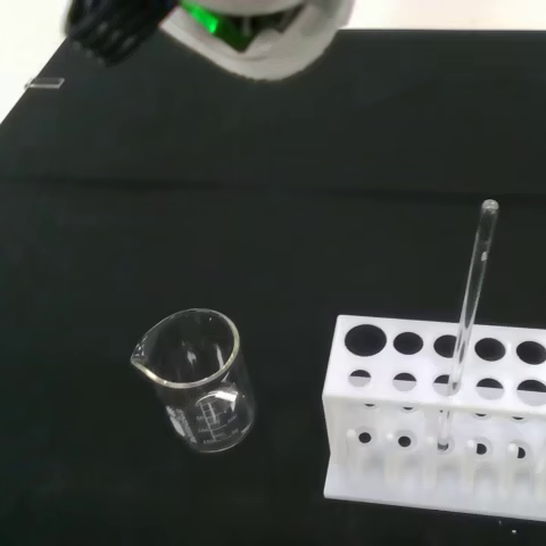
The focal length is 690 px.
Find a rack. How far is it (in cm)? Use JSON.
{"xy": [502, 432], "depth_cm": 51.8}
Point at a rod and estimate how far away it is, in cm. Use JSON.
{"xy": [470, 308], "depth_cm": 40.2}
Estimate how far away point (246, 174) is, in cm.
76.6
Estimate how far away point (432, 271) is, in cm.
65.8
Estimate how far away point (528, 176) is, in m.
0.75
